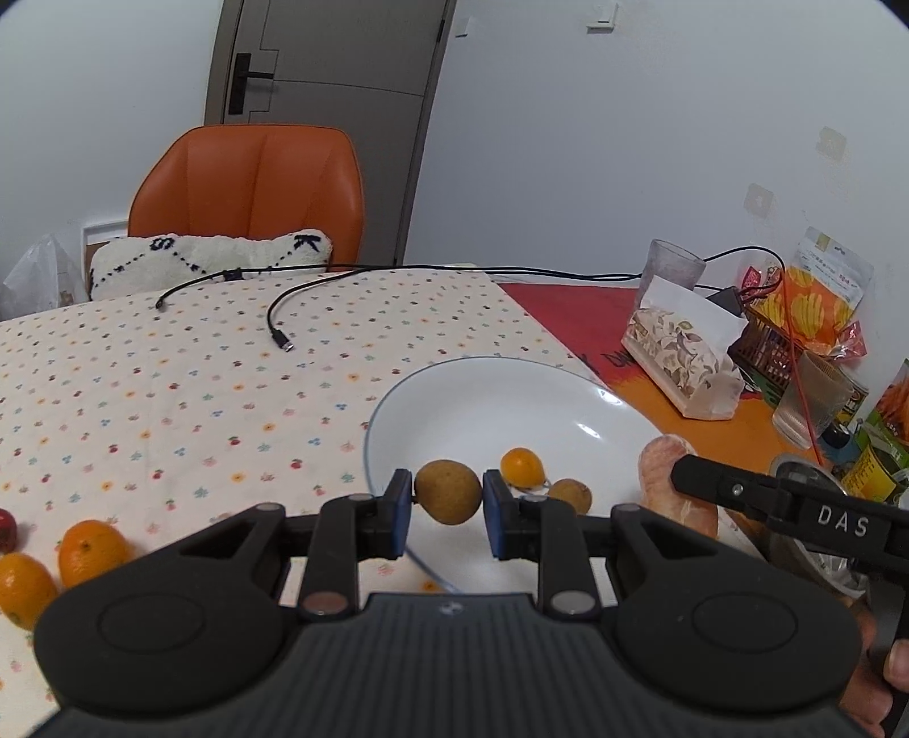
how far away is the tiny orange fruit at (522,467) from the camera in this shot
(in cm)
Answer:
About 24 cm.
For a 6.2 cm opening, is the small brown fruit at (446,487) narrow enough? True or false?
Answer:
True
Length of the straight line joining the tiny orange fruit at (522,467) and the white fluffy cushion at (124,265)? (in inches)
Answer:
~28 in
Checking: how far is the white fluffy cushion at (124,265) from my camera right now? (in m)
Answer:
It's about 0.55 m away.
